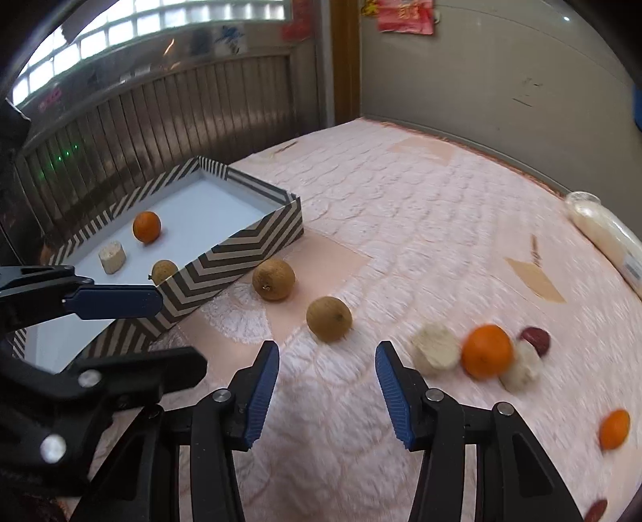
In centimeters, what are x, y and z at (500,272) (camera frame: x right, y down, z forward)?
(15.4, -1.1, 17.4)

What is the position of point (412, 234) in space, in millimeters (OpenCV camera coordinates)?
(79, -44, 204)

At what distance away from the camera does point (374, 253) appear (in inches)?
7.47

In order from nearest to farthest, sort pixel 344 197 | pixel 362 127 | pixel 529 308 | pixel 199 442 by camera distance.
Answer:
pixel 199 442
pixel 529 308
pixel 344 197
pixel 362 127

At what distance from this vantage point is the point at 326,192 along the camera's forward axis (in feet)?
0.844

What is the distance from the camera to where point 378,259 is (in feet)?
0.608

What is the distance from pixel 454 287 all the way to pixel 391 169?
0.205 metres

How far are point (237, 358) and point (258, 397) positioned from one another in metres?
0.062

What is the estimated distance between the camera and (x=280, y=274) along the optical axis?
150 mm

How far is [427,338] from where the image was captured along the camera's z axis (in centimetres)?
12.4

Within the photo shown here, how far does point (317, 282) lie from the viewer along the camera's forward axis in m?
0.172

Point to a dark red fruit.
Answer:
(536,339)

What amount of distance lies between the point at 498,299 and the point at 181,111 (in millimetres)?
552

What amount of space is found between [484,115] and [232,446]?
28.82 inches

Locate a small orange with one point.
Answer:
[614,429]

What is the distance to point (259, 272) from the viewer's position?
0.501ft

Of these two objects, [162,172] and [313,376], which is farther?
[162,172]

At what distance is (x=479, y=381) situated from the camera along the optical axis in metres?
0.118

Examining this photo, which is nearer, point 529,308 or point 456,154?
point 529,308
